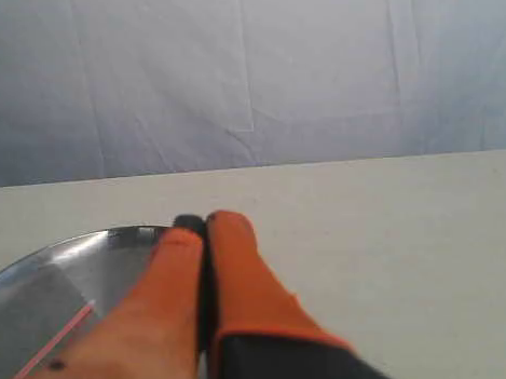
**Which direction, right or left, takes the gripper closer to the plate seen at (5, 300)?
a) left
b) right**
a

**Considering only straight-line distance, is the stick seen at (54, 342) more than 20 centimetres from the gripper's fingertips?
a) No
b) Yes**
b

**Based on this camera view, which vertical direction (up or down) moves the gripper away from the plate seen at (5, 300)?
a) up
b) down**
a

